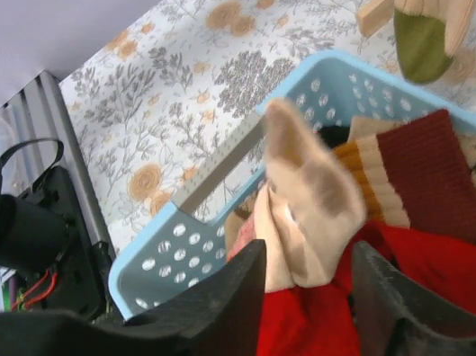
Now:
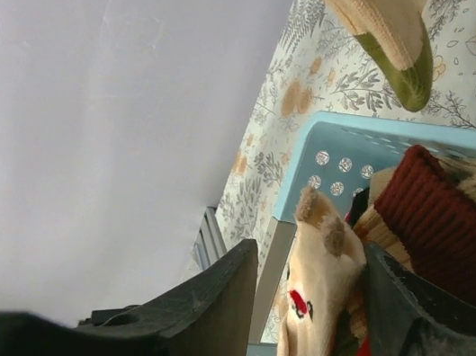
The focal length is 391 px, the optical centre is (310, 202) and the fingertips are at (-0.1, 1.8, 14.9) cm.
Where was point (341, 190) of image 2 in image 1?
[310, 117]
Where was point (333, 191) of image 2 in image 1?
[305, 116]
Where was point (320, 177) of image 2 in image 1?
[304, 100]
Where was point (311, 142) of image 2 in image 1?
[315, 71]
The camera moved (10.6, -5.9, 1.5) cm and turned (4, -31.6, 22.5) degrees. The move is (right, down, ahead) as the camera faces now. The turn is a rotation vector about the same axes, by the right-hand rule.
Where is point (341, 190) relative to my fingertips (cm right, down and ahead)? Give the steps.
Match in image 1: (310, 117)
Lens distortion: small
With the camera's turn undone = (310, 117) rotated by (-4, 31.6, -22.5) degrees = (507, 96)
Shift in x = 507 − 341 = 166 px
Pixels from centre = 507 − 310 = 197 px
Depth = (focal length × move right − pixels from centre × move ahead) / shift = (391 × 10.6 − 197 × 1.5) / 166 = (4144.6 − 295.5) / 166 = 3849.1 / 166 = 23.2 cm
Right of the camera = (x − centre x) × depth / focal length = (341 − 310) × 23.2 / 391 = 1.8 cm
Down from the camera = (y − centre y) × depth / focal length = (190 − 202) × 23.2 / 391 = -0.7 cm
From the fingertips = (right, down, depth) − fingertips = (1.8, -0.7, 23.2) − (-0.1, 1.8, 14.9) = (1.9, -2.5, 8.3) cm
Between the fingers? no
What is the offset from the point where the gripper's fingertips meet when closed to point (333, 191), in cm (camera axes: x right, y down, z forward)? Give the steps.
Match in image 1: (305, 116)
Lens distortion: small
With the camera's turn undone = (305, 116) rotated by (-4, 31.6, -22.5) degrees = (501, 98)
Shift in x = 501 − 333 = 168 px
Pixels from centre = 501 − 310 = 191 px
Depth = (focal length × move right − pixels from centre × move ahead) / shift = (391 × 10.6 − 191 × 1.5) / 168 = (4144.6 − 286.5) / 168 = 3858.1 / 168 = 23.0 cm
Right of the camera = (x − centre x) × depth / focal length = (333 − 310) × 23.0 / 391 = 1.4 cm
Down from the camera = (y − centre y) × depth / focal length = (191 − 202) × 23.0 / 391 = -0.6 cm
From the fingertips = (right, down, depth) − fingertips = (1.4, -0.6, 23.0) − (-0.1, 1.8, 14.9) = (1.5, -2.4, 8.1) cm
Between the fingers? no
